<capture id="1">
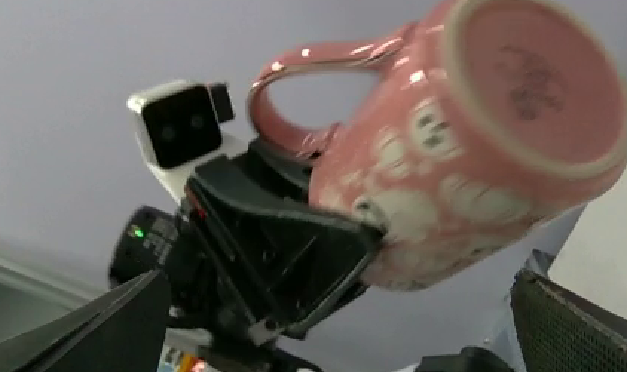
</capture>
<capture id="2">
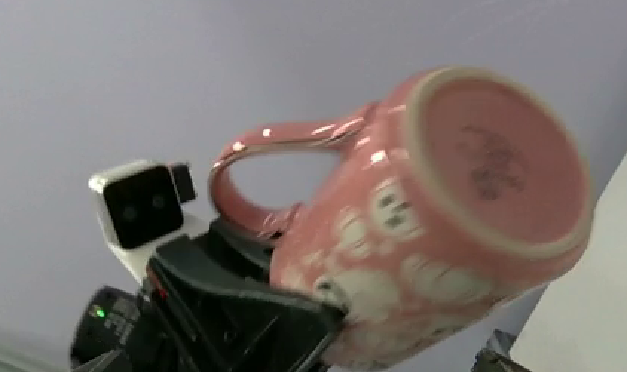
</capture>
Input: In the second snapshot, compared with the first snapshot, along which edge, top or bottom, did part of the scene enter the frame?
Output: top
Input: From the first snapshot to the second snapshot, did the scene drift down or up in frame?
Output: down
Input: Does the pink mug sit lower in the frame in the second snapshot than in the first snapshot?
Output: yes
